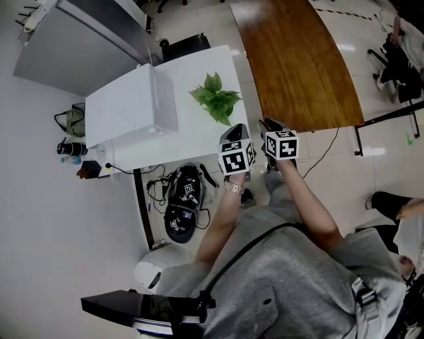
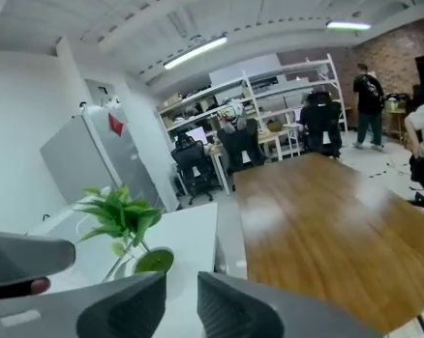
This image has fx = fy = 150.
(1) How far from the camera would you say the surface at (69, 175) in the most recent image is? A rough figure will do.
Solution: roughly 692 mm
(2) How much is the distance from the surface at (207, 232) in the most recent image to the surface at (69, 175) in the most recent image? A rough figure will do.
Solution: roughly 971 mm
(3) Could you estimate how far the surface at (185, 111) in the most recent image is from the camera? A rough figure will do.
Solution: roughly 3537 mm
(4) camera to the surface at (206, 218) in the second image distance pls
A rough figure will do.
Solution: roughly 540 mm
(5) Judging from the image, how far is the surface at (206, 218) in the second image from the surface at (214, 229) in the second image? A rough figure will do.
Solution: roughly 78 mm
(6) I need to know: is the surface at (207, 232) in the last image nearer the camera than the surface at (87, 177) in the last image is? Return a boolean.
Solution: true
